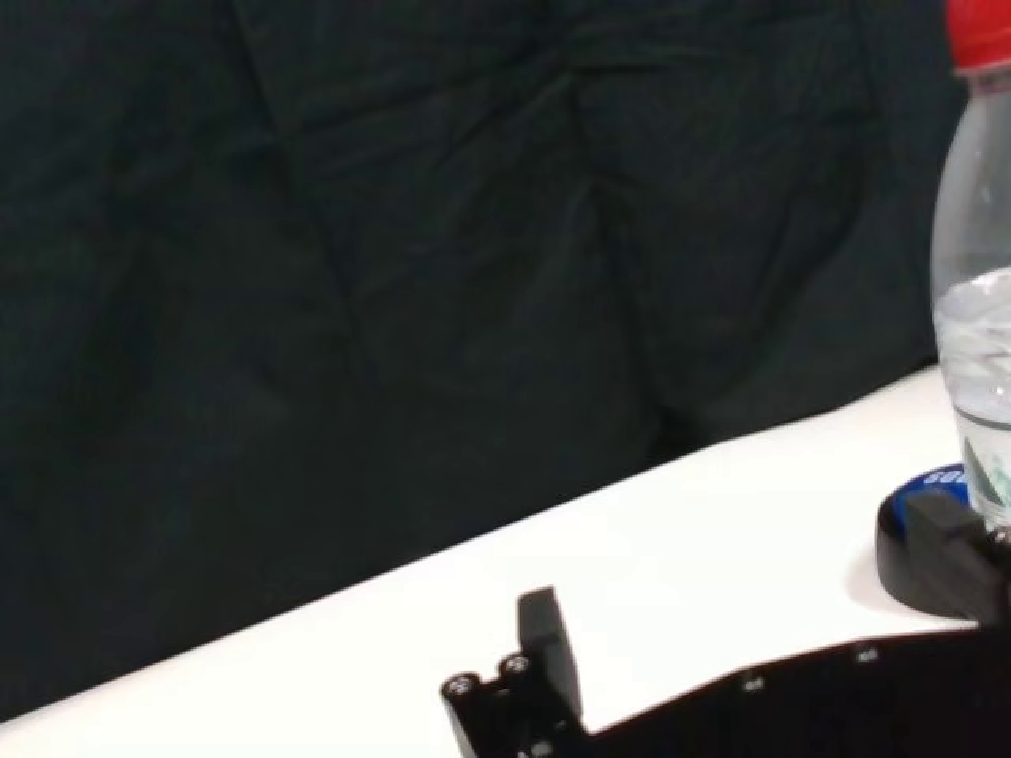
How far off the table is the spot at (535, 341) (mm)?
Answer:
108 millimeters
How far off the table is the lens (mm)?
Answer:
221 millimeters
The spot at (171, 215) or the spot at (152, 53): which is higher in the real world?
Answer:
The spot at (152, 53)
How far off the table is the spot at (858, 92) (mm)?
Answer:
189 millimeters
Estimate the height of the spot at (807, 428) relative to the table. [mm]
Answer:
0 millimeters
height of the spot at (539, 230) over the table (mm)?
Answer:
171 millimeters
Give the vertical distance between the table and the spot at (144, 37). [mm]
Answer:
323 millimeters
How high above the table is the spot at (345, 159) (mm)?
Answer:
242 millimeters
